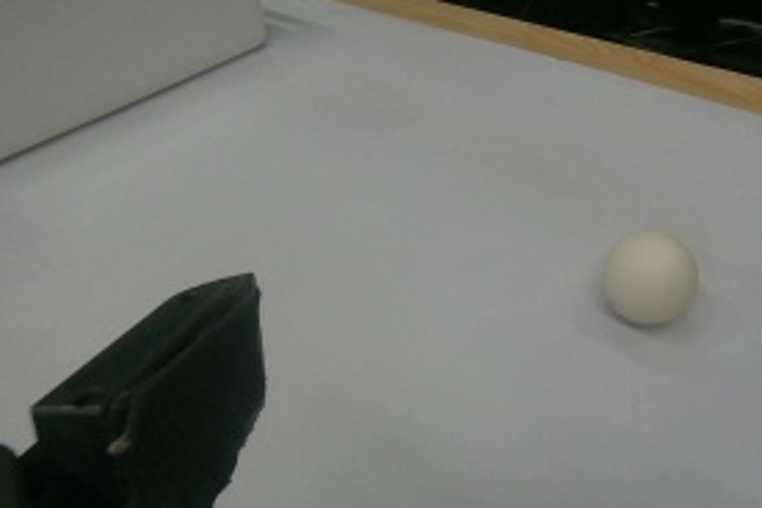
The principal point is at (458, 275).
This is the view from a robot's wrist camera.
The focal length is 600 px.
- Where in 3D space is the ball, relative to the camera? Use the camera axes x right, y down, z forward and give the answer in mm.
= (79, 1, 244)
